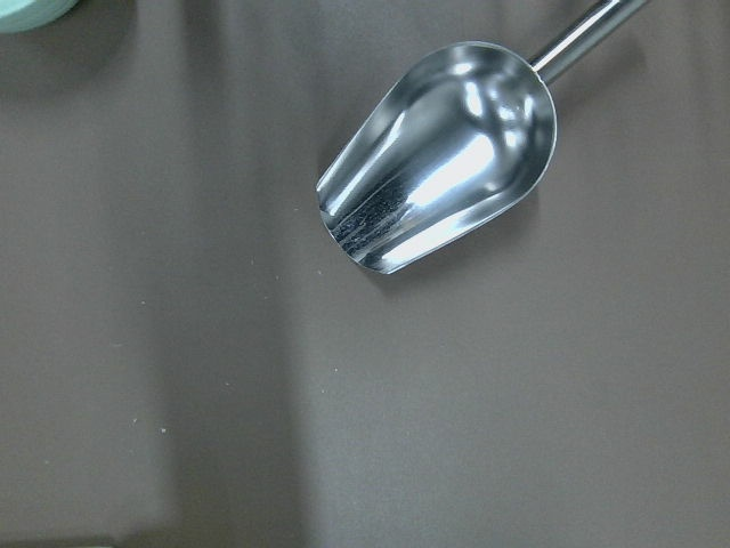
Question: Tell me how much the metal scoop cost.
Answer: The photo can't show what the scoop cost, so I can't tell.

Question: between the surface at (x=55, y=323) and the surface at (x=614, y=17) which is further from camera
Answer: The surface at (x=55, y=323)

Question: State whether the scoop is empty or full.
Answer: Empty

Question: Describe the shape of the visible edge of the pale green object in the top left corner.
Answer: Curved, like part of a circle

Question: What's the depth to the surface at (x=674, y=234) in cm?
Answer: Approximately 33.1cm

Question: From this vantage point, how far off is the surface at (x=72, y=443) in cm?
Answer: Approximately 33.9cm

